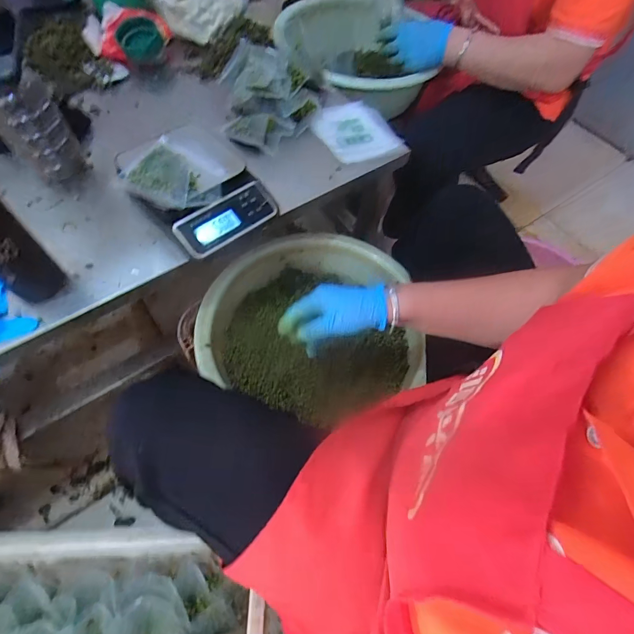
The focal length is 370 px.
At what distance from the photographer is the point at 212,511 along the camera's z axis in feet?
1.189

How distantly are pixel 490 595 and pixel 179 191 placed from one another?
0.495m

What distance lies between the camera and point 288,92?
2.023 feet

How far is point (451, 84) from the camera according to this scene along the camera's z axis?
2.605ft

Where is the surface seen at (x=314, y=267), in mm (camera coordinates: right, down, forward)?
(-5, -98, 726)

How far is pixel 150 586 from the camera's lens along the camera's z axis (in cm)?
44.6

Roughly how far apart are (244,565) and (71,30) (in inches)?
35.05

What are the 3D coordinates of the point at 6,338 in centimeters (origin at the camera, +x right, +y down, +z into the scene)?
(-36.9, 2.5, 43.7)

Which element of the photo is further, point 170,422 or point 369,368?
point 369,368

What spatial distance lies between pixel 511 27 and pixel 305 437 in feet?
2.962

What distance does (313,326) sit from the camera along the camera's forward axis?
0.446m

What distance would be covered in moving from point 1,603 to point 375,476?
0.470m

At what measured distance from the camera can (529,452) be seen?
8.01 inches

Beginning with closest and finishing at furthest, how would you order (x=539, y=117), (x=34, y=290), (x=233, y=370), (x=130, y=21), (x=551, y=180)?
1. (x=34, y=290)
2. (x=233, y=370)
3. (x=130, y=21)
4. (x=539, y=117)
5. (x=551, y=180)

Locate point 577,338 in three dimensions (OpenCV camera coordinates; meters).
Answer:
(0.169, 0.014, 0.239)

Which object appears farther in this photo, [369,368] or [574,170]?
[574,170]

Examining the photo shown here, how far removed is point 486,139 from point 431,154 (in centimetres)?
13.4

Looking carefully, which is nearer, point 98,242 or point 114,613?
point 114,613

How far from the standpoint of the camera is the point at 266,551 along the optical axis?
1.126 ft

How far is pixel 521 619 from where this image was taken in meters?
0.153

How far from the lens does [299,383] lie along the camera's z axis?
1.920 ft

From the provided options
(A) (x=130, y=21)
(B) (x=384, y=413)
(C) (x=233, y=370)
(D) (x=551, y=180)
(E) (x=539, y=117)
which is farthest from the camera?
(D) (x=551, y=180)

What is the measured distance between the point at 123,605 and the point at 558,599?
481mm
